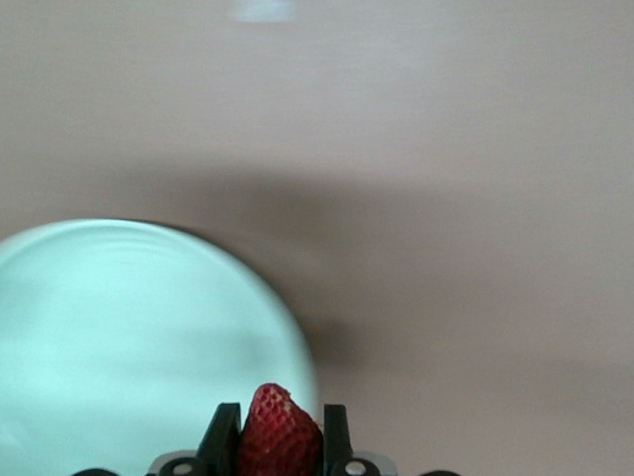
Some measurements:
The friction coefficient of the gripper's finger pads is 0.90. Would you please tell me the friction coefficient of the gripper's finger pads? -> The friction coefficient of the gripper's finger pads is 0.90.
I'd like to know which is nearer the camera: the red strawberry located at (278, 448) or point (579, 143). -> The red strawberry located at (278, 448)
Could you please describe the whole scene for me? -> A black gripper at the bottom of the view has a red strawberry between its fingers. A round, pale mint-green plate sits at the lower left on a plain greyish-beige surface. The picture is somewhat blurry, and a soft shadow falls beside the plate.
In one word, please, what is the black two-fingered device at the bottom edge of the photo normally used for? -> Gripping
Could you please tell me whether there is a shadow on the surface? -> Yes, there is.
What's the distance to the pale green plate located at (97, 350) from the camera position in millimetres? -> Approximately 267 millimeters
